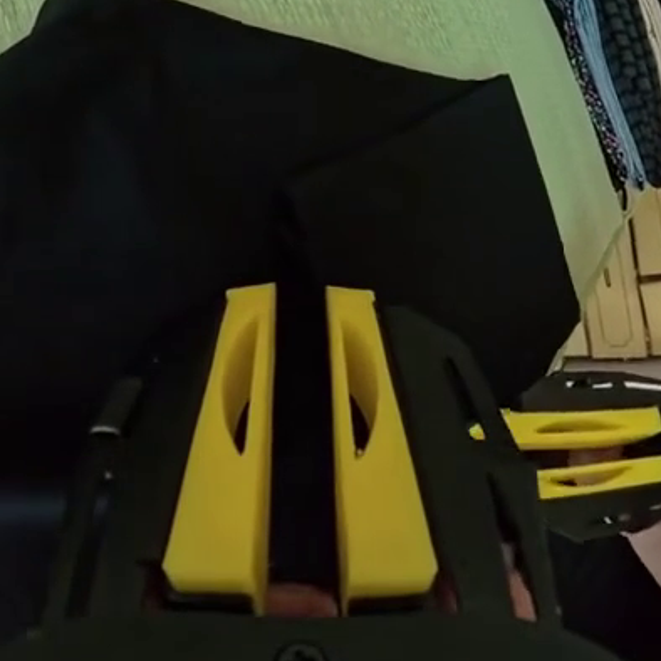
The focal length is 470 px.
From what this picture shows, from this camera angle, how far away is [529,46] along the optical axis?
587 millimetres

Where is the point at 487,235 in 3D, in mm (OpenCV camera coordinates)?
(126, -75, 361)

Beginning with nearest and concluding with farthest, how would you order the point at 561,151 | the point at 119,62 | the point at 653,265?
the point at 119,62 → the point at 561,151 → the point at 653,265

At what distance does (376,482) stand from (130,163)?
15.5 cm

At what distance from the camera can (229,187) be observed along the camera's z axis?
20.5cm

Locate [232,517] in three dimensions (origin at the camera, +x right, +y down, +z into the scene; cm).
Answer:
(-1.5, 3.0, 7.0)

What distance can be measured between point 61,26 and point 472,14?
48.1 cm

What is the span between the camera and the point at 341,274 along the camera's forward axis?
9.91 inches

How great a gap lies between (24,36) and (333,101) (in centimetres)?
17.4

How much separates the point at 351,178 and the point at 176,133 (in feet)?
0.37

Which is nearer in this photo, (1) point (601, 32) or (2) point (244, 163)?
(2) point (244, 163)

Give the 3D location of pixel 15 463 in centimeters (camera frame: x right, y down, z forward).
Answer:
(-10.3, 4.5, 13.1)

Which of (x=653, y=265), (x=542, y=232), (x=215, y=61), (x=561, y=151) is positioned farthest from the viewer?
(x=653, y=265)

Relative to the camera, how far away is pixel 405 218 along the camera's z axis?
0.971 feet

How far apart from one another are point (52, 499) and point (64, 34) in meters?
0.17

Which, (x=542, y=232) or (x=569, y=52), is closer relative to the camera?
(x=542, y=232)

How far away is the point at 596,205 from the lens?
70.6 cm

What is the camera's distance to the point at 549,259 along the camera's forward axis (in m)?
0.43

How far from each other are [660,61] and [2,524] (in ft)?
3.35

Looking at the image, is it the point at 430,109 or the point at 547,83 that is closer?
the point at 430,109

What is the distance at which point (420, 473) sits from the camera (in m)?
0.08

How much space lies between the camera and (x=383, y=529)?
70 millimetres

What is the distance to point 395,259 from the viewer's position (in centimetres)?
28.6
